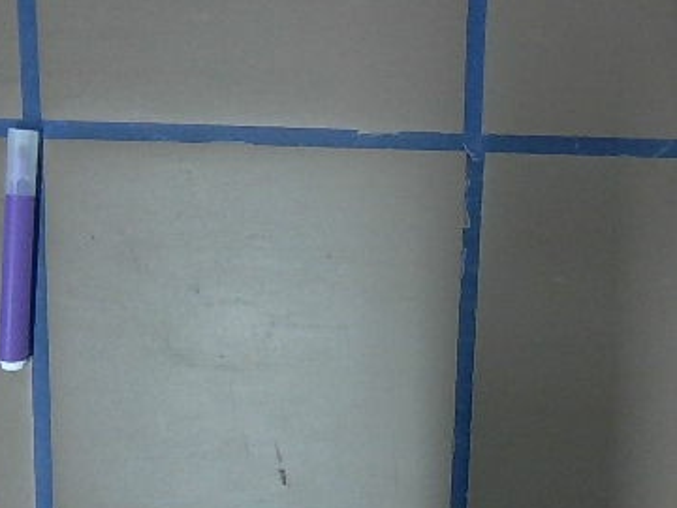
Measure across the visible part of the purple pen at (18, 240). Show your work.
True span ≈ 13.2 cm
Opposite edges: (13, 370), (24, 131)
Apparent span = √((24 - 13)² + (370 - 131)²) = 239 px
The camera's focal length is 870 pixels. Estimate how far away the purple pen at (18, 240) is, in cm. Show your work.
Distance = focal length × true span / apparent span = 870 × 13.2 / 239 = 48.1 cm
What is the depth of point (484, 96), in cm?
47.2
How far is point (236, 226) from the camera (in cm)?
48.4
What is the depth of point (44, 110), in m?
0.474
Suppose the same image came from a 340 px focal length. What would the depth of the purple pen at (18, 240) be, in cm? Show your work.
Distance = focal length × true span / apparent span = 340 × 13.2 / 239 = 18.8 cm
